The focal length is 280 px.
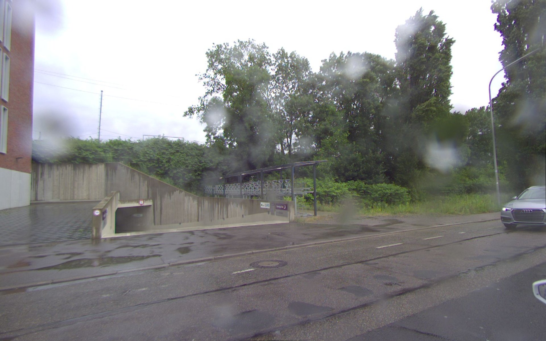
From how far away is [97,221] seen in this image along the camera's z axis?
32.6ft

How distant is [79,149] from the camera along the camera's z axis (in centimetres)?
3272

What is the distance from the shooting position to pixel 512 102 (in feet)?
90.2

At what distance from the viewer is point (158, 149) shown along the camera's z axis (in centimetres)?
3728

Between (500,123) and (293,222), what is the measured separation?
28531 millimetres

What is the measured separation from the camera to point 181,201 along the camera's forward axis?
29.7 meters

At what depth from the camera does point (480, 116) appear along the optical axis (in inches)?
2790

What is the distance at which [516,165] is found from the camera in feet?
95.5

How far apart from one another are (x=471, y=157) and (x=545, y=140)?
50159 mm

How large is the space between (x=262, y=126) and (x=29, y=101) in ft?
69.0

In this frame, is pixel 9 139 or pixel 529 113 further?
pixel 529 113

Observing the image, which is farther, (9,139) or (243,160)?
(243,160)

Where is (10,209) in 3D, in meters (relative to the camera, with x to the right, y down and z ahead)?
(-17.37, 2.36, 18.41)

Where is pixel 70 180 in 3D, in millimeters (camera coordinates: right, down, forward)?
(-22980, 899, 31469)

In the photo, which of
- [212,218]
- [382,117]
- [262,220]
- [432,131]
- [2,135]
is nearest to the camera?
[262,220]

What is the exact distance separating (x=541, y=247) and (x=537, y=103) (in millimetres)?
24758

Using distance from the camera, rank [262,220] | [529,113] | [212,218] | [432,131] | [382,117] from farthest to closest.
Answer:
[382,117], [432,131], [529,113], [212,218], [262,220]

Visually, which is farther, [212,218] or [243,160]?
[243,160]

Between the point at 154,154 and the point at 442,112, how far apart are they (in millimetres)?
39730

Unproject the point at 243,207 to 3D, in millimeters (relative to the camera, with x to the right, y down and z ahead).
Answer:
(-2139, 2269, 18785)

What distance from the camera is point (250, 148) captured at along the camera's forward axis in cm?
3283

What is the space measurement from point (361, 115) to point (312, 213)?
34.8 metres

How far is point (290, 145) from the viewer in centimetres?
4835
